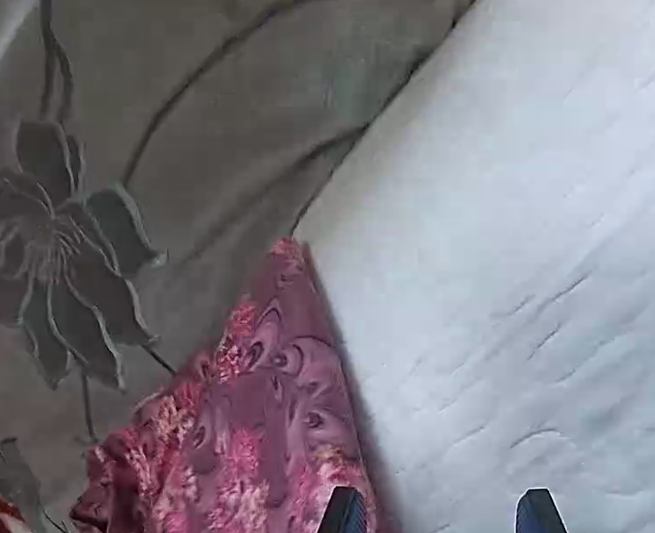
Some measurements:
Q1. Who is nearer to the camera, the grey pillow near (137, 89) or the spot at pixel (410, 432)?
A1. Closer: the spot at pixel (410, 432)

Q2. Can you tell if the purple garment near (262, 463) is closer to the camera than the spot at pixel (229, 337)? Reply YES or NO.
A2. YES

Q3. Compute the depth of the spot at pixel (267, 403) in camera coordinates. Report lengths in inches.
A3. Roughly 8.6 inches from the viewpoint.

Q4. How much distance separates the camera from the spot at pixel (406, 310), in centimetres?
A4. It's about 19.2 centimetres away.

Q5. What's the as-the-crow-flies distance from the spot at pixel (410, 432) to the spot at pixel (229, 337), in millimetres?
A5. 129 millimetres

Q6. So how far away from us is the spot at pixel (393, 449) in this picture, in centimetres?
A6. About 17.1 centimetres from the camera.

